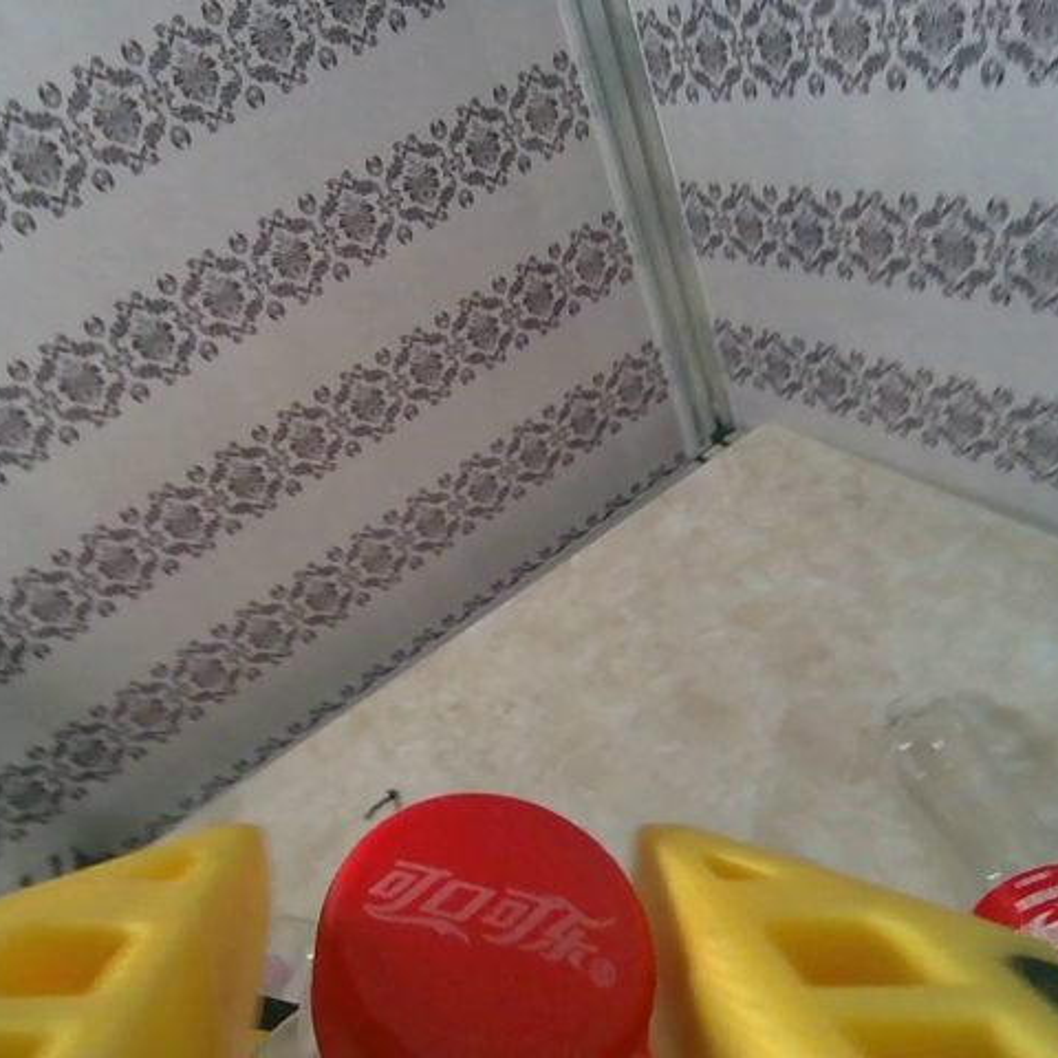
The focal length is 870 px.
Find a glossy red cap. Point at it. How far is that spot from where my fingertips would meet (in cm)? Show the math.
Where the fingertips would meet: at (453, 865), depth ≈ 9.3 cm
Glossy red cap: at (481, 922), depth ≈ 7.9 cm
Ahead = object depth − fingertip depth = 7.9 − 9.3 = -1.4 cm
Right of the fingertips ≈ 0.2 cm
Down from the fingertips ≈ 0.0 cm
Distance = √(ahead² + right² + down²) = √((-1.4)² + 0.2² + 0.0²) = 1.4 cm
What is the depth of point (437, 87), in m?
0.652
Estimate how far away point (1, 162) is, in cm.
54.8
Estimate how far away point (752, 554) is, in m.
0.705
